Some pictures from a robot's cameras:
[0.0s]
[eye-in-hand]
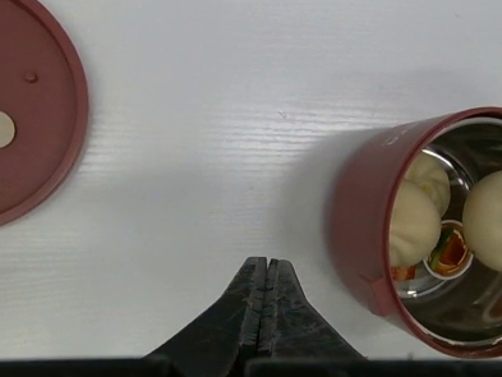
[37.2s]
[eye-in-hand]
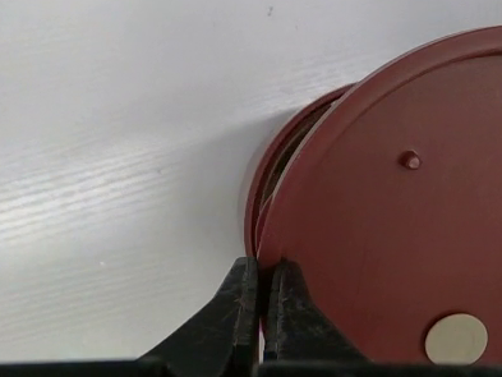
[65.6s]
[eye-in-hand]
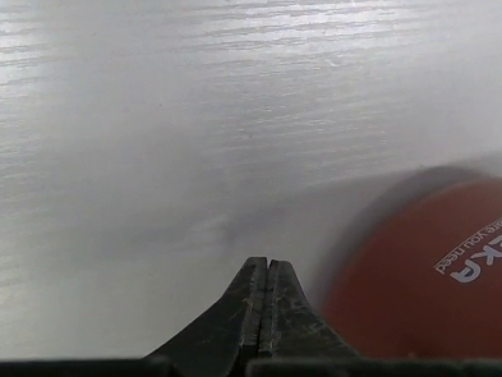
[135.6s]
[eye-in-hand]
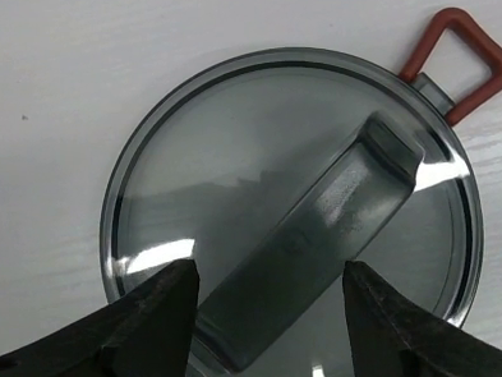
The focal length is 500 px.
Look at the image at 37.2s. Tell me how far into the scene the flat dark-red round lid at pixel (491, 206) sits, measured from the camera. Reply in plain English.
Seen from the camera, the flat dark-red round lid at pixel (491, 206) lies at a depth of 14.6 cm.
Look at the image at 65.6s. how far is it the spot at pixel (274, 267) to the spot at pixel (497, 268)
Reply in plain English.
A straight line from the spot at pixel (274, 267) to the spot at pixel (497, 268) would be 6.3 cm long.
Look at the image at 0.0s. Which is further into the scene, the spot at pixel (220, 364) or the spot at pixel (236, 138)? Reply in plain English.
Out of the spot at pixel (220, 364) and the spot at pixel (236, 138), the one further from the camera is the spot at pixel (236, 138).
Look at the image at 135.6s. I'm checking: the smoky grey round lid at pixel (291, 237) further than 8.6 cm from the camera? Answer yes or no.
Yes
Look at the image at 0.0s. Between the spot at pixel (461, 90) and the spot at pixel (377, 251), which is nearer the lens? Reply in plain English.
Of the spot at pixel (377, 251) and the spot at pixel (461, 90), the shallower in depth is the spot at pixel (377, 251).
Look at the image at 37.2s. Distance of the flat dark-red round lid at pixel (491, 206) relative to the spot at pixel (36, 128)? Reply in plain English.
The direct distance between the spot at pixel (36, 128) and the flat dark-red round lid at pixel (491, 206) works out to 26.0 cm.
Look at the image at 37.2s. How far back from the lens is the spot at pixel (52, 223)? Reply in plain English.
Looking through the camera, the spot at pixel (52, 223) is about 31.2 cm away.
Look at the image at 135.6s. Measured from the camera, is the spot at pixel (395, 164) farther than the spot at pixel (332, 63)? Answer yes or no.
No
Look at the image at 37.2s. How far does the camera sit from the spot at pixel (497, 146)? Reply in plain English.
The camera is separated from the spot at pixel (497, 146) by 14.1 cm.
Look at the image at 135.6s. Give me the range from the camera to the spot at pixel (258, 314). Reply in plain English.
The camera's distance to the spot at pixel (258, 314) comes out to 15.4 cm.
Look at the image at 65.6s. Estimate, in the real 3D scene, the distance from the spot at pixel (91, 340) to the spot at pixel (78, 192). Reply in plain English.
The actual distance between the spot at pixel (91, 340) and the spot at pixel (78, 192) is close to 5.3 cm.
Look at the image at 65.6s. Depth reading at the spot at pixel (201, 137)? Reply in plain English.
The spot at pixel (201, 137) lies at roughly 16.1 cm from the camera.
